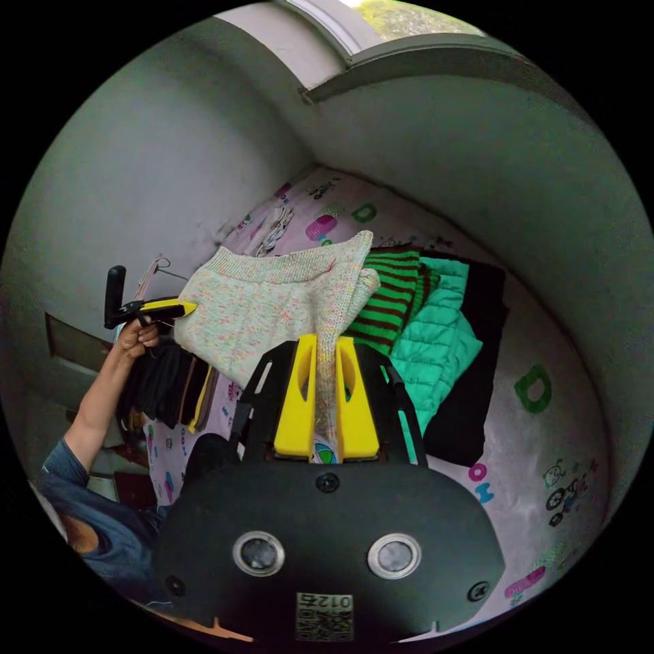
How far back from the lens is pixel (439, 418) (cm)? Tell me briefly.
The z-distance from the camera to pixel (439, 418) is 23.4 centimeters.
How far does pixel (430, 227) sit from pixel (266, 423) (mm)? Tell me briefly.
As the crow flies, pixel (266, 423) to pixel (430, 227) is 572 millimeters.
